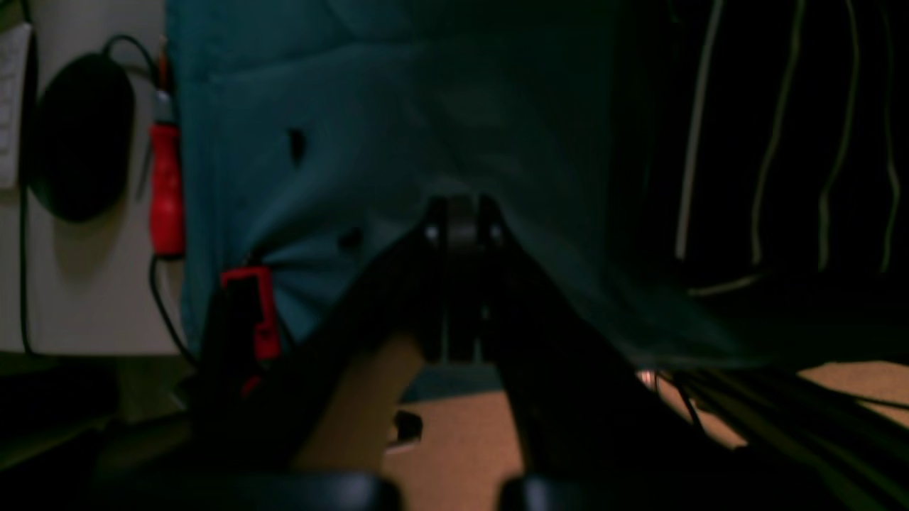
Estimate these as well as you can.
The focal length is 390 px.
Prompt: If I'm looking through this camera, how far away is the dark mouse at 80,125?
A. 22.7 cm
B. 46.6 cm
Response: A

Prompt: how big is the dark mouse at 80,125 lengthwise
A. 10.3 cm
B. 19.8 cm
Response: A

